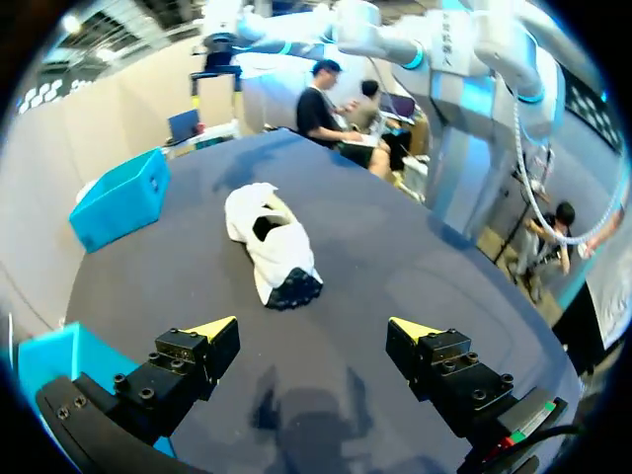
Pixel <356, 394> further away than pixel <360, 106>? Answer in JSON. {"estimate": false}
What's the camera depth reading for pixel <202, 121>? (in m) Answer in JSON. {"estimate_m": 1.797}
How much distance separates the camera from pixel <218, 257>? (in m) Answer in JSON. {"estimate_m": 0.355}
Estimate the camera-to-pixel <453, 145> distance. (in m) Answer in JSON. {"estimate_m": 0.545}
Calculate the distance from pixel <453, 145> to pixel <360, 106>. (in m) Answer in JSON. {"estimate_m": 1.518}
